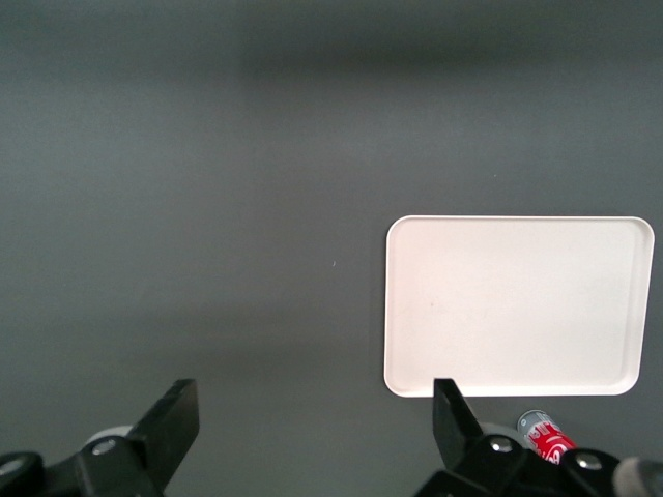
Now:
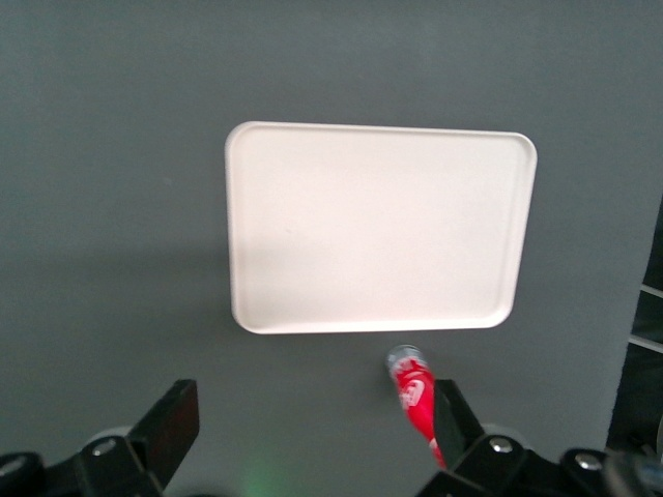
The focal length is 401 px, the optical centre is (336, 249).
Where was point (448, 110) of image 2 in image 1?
[570, 200]
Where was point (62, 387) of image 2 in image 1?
[232, 441]
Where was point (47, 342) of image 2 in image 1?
[225, 399]
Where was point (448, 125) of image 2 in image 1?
[571, 213]
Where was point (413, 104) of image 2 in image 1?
[541, 196]
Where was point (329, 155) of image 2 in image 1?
[469, 240]
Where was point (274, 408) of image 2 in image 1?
[412, 468]
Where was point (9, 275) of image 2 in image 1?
[204, 342]
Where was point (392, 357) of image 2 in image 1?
[524, 422]
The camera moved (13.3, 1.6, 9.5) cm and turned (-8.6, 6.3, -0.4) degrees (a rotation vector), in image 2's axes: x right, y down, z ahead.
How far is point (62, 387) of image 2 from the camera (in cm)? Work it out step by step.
In image 1: (232, 441)
Lens distortion: small
With the camera's turn undone = (232, 441) rotated by (8.6, -6.3, 0.4) degrees = (190, 376)
Parallax in x = 190 − 62 = 128 px
Pixels from centre = 190 − 336 = -146 px
Depth = (focal length × move right − pixels from centre × move ahead) / parallax = (401 × 13.3 − (-146) × 9.5) / 128 = (5333.3 − (-1387)) / 128 = 6720.3 / 128 = 52.5 cm
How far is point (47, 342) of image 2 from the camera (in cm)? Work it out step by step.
In image 1: (225, 399)
Lens distortion: small
With the camera's turn undone = (225, 399) rotated by (8.6, -6.3, 0.4) degrees = (181, 337)
Parallax in x = 181 − 47 = 134 px
Pixels from centre = 181 − 336 = -155 px
Depth = (focal length × move right − pixels from centre × move ahead) / parallax = (401 × 13.3 − (-155) × 9.5) / 134 = (5333.3 − (-1472.5)) / 134 = 6805.8 / 134 = 50.8 cm
